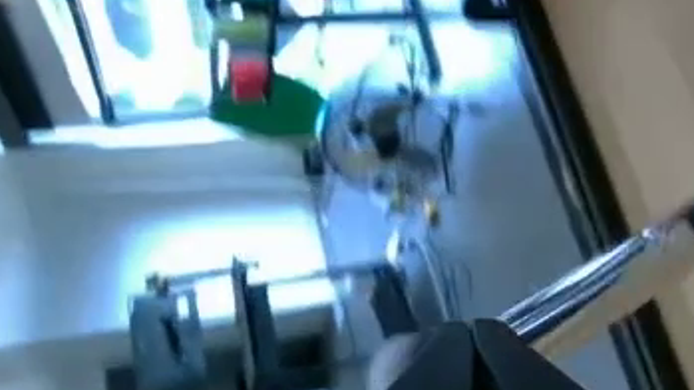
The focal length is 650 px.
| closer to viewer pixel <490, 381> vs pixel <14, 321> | pixel <490, 381> |
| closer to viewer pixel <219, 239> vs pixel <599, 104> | pixel <599, 104> |
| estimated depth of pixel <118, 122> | 4.82 m |
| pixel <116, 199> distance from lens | 4.60 m |
